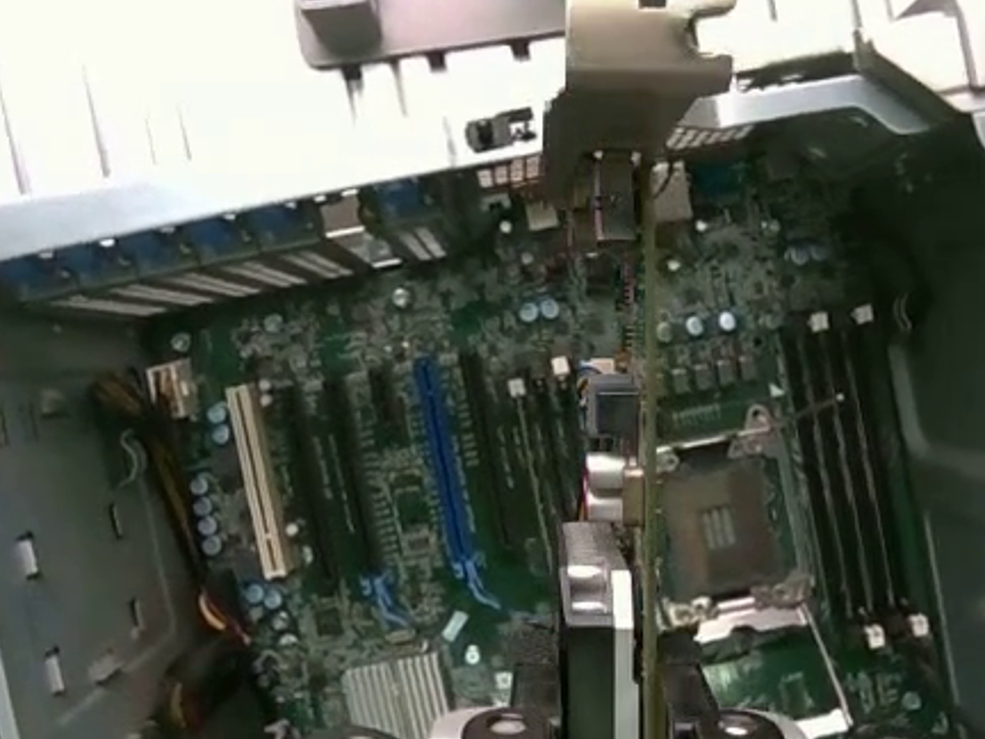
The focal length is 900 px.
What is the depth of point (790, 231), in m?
0.407
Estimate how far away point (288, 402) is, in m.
0.398
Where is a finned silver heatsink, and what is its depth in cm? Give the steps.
Location: (395, 694)
Edge pixels: (350, 714), (448, 692)
Size in the image = sqrt((448 - 350)^2 + (714 - 692)^2) = 100 px
True size: about 4.5 cm
Depth = focal length * true size / size in the image = 900 * 4.5 / 100 = 40.5 cm
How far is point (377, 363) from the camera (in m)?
0.402
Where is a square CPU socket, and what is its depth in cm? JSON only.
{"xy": [728, 523], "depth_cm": 40.7}
